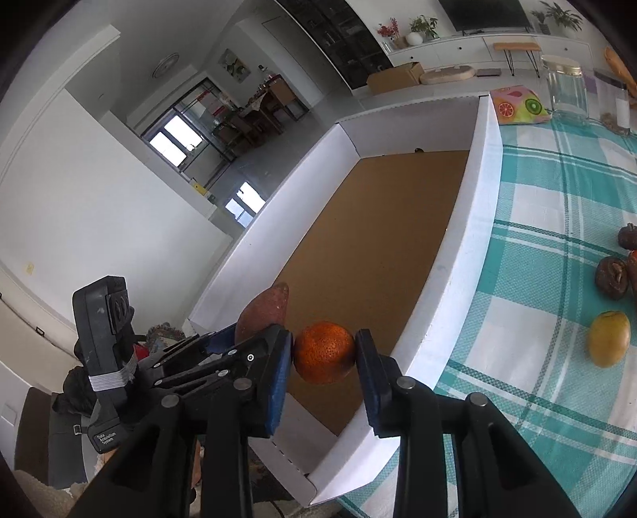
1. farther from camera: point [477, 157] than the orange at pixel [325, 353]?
yes
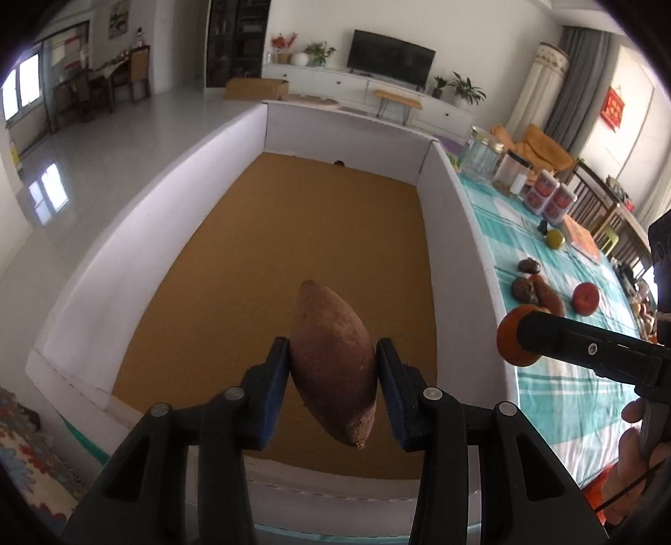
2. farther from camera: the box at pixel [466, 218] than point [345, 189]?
no
